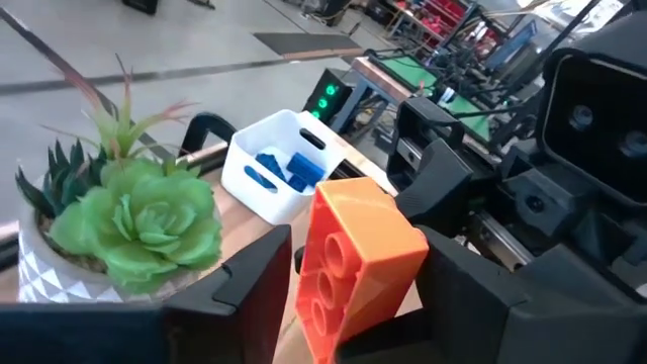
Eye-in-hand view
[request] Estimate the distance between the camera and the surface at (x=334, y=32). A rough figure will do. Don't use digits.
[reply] Five thousand one hundred sixty-two millimetres.
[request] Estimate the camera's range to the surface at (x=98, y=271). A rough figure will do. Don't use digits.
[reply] Two hundred millimetres.
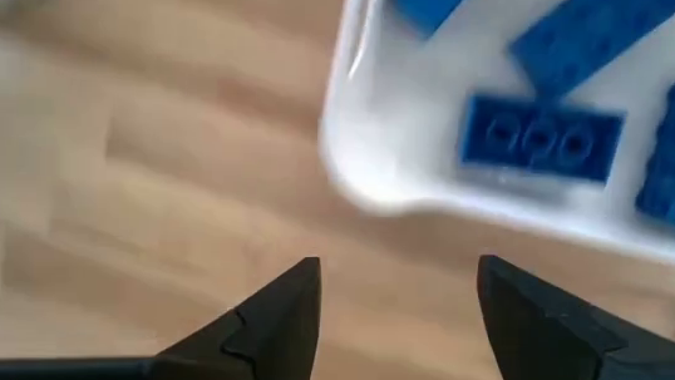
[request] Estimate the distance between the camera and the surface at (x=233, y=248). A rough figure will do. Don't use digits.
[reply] Two hundred twenty-two millimetres.
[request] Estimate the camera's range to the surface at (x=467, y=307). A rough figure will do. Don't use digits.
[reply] Two hundred thirteen millimetres.
